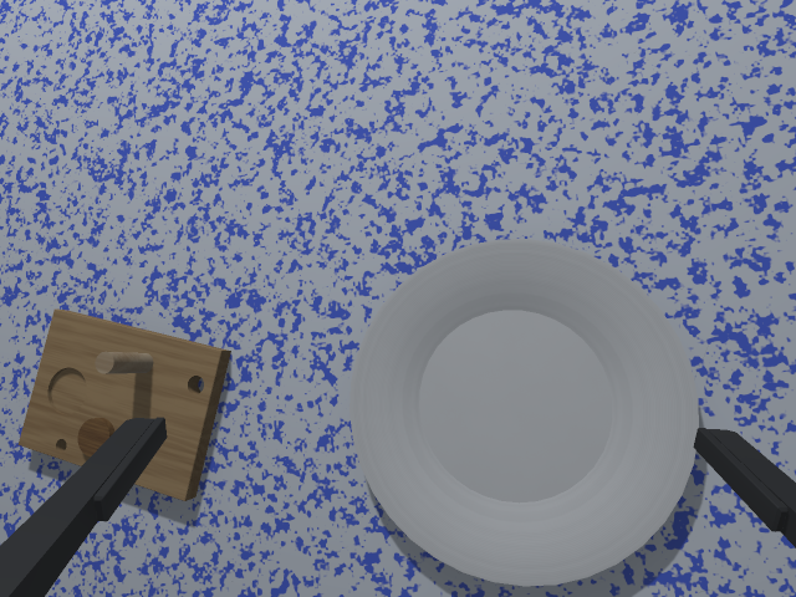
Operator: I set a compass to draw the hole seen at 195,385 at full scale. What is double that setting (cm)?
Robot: 1.5 cm.
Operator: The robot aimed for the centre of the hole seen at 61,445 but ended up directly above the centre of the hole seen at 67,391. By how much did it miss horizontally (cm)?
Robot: 4.5 cm.
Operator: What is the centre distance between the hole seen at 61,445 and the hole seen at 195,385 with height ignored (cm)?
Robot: 13.3 cm.
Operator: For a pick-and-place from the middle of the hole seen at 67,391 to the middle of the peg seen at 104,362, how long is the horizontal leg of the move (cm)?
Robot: 7.8 cm.
